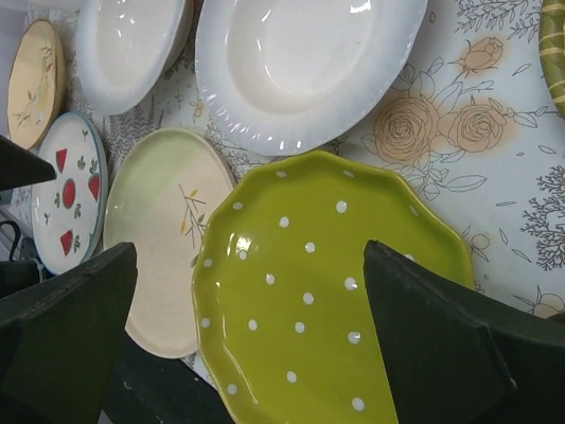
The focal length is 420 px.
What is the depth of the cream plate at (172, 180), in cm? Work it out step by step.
Real size ≈ 20.9 cm
Edge pixels: (137, 343), (184, 130)
Size in pixels = √((184 − 137)² + (343 − 130)²) = 218 px
Distance = focal length × real size ÷ size in pixels = 420 × 20.9 ÷ 218 = 40.3 cm
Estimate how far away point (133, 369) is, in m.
0.431
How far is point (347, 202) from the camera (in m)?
0.255
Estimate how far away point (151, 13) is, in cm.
43.1
